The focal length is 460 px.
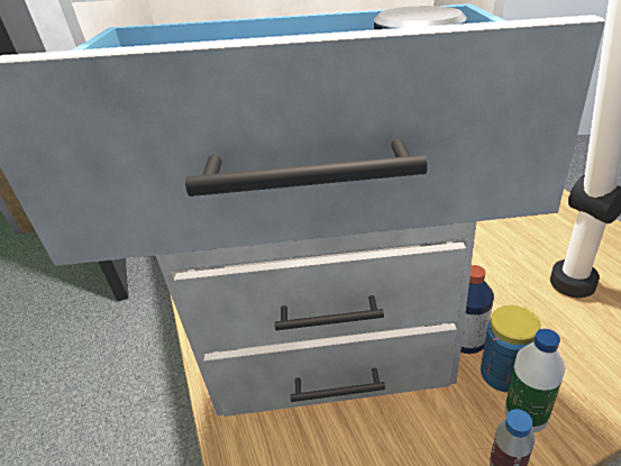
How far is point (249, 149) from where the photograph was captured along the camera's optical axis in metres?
0.280

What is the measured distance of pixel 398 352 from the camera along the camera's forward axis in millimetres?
634

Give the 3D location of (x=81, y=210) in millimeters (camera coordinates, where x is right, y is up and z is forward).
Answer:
(-137, 13, 300)

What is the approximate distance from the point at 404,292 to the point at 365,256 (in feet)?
0.254

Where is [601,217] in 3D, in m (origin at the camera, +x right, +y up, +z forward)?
(0.480, 0.026, 0.714)

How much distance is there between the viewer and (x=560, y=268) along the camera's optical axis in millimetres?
837

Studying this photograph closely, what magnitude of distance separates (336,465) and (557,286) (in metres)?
0.528

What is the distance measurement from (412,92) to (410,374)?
502mm

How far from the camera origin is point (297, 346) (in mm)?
624

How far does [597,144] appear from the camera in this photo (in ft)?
2.157

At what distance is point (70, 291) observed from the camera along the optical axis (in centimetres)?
228.1

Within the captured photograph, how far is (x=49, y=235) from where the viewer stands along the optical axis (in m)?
0.309

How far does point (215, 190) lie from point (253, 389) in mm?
477

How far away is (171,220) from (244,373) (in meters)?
0.392

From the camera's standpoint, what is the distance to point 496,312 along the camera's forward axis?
64.8 centimetres

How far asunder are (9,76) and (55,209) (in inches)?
3.06

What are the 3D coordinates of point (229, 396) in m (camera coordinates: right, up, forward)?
(-0.113, -0.234, 0.670)

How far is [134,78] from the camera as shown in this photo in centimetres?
25.6
